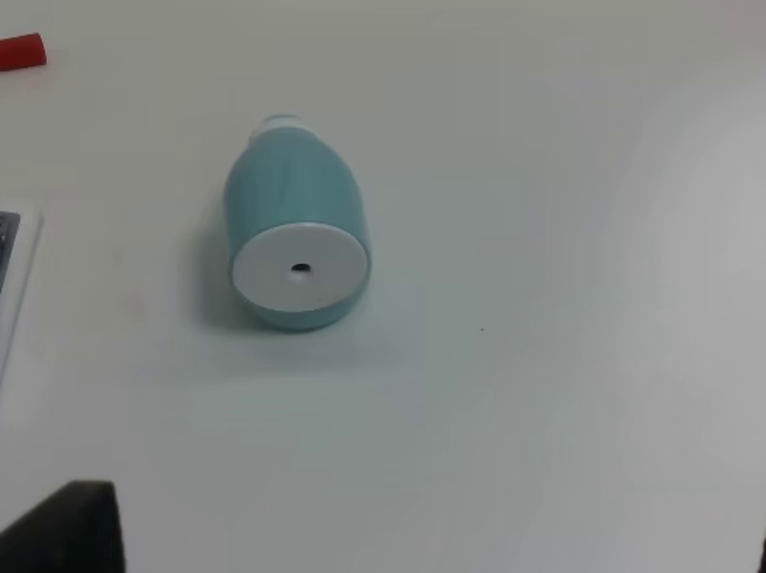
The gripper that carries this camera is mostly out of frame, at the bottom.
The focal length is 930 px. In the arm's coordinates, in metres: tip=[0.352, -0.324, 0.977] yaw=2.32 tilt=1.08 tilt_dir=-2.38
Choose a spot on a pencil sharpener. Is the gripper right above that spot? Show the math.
Pencil sharpener: pixel (297, 241)
Where the gripper would land: below the picture
Offset right in the picture ≈ -0.060 m
Offset up in the picture ≈ 0.221 m
Picture right, in the arm's axes = (cos(yaw), sin(yaw)) = (cos(2.32), sin(2.32)) = (-0.681, 0.732)
Picture up, in the arm's axes = (-sin(yaw), cos(yaw)) = (-0.732, -0.681)
Move = offset right × picture right + offset up × picture up = -0.060 × (-0.681, 0.732) + 0.221 × (-0.732, -0.681) = (-0.121, -0.194) m
Target = tip + move = (0.352, -0.324) + (-0.121, -0.194) = (0.231, -0.518) m
Length of the move = √((-0.121)² + (-0.194)²) = 0.229 m
Lined up (within 0.02 m)? 0.229 ≥ 0.02, so no
